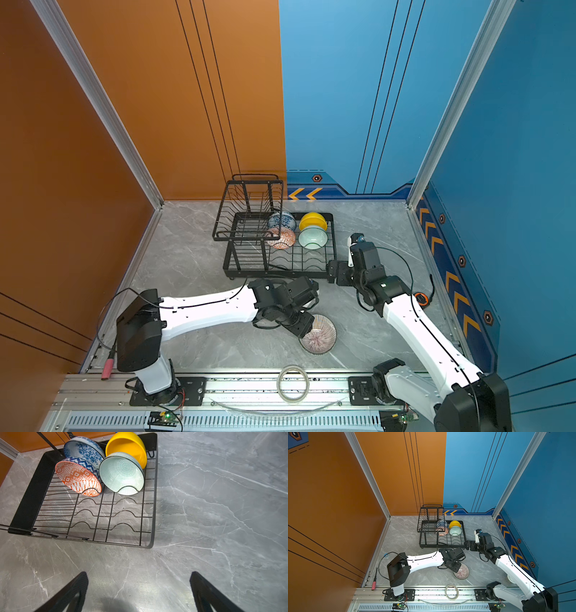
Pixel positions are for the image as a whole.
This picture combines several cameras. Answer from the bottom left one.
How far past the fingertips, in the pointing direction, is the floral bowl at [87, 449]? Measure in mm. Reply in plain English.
To be level with the floral bowl at [87, 449], the gripper must still advance 320 millimetres.

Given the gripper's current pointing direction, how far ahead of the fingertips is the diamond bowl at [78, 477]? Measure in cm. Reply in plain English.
Moving straight along its axis, the tool tip reaches the level of the diamond bowl at [78, 477] after 28.2 centimetres.

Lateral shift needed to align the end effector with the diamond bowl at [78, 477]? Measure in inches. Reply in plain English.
The lateral offset of the diamond bowl at [78, 477] from the gripper fingertips is 7.6 inches left.

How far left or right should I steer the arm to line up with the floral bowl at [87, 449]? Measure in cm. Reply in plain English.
Compared with the fingertips, the floral bowl at [87, 449] sits off to the side by 16.4 centimetres left.

